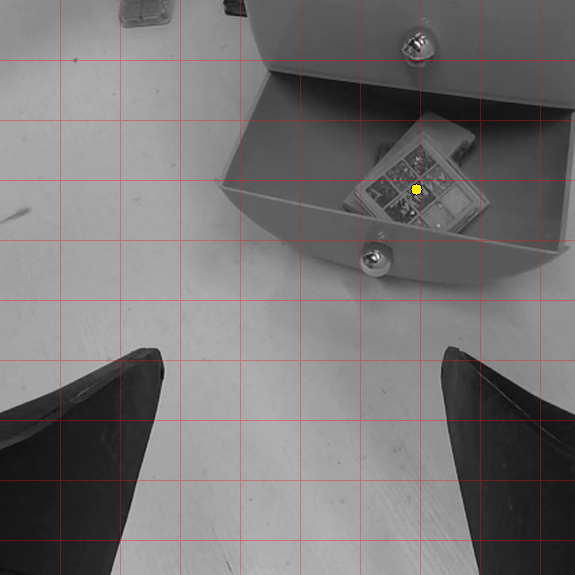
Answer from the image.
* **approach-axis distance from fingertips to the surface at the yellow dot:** 21.9 cm.
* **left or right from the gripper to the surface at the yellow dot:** Right.
